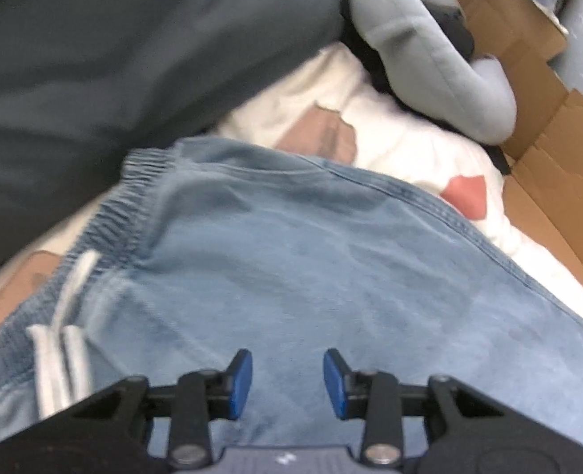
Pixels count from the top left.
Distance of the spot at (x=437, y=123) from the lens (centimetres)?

Approximately 35.5 cm.

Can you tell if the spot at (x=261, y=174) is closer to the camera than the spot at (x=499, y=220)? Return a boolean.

True

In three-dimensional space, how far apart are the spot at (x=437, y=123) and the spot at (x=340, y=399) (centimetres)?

Around 36.2 cm, point to point.

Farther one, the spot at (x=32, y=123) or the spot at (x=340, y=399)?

The spot at (x=32, y=123).

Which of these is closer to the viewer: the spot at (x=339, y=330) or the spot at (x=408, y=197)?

Going with the spot at (x=339, y=330).

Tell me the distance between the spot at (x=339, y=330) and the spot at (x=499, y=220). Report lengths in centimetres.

The distance is about 24.5 cm.

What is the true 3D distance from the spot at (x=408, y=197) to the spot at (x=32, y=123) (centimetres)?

roughly 34.0 cm

